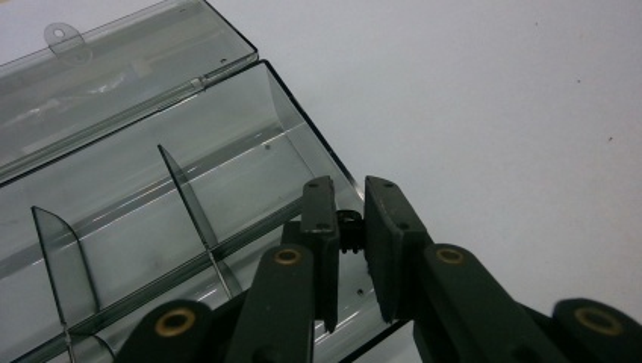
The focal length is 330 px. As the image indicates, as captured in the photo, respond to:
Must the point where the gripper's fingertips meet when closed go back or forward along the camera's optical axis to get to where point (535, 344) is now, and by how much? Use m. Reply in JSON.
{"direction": "back", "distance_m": 0.067}

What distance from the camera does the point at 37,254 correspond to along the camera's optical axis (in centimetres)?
15.8

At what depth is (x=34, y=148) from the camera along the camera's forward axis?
181 mm

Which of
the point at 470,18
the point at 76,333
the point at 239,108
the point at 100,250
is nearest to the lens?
the point at 76,333

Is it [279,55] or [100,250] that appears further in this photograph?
[279,55]

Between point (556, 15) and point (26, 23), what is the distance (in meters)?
0.363

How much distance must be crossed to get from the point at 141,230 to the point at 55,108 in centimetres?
10.1

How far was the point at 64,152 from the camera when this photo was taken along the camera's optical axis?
5.26 inches

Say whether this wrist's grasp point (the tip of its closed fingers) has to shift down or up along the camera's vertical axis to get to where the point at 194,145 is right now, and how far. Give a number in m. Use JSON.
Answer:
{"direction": "up", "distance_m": 0.026}

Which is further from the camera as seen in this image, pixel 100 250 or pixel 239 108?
pixel 239 108

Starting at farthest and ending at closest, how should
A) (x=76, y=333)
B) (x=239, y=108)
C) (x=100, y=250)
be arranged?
1. (x=239, y=108)
2. (x=100, y=250)
3. (x=76, y=333)

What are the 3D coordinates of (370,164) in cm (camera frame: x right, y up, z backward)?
(2.7, 0.9, -17.7)

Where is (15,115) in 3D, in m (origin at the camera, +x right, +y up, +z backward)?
(-0.178, 0.038, -0.190)

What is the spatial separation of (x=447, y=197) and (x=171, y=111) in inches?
6.35

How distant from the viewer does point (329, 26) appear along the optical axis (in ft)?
0.717

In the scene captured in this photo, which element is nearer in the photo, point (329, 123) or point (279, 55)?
point (329, 123)

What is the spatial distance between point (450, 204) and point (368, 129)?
6.0 cm

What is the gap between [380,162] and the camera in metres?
0.178

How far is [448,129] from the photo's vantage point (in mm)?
186

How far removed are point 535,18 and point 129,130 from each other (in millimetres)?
271

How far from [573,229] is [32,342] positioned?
25.7cm

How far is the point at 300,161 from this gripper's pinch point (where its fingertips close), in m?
0.071

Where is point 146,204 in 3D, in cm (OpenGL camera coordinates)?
(-8.9, -1.2, -16.8)

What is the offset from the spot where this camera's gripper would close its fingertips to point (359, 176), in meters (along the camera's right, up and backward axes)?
(0.011, 0.009, -0.062)

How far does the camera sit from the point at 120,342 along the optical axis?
141 mm

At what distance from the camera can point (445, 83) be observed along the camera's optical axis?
0.199 m

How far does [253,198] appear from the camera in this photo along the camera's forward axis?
16.9 cm
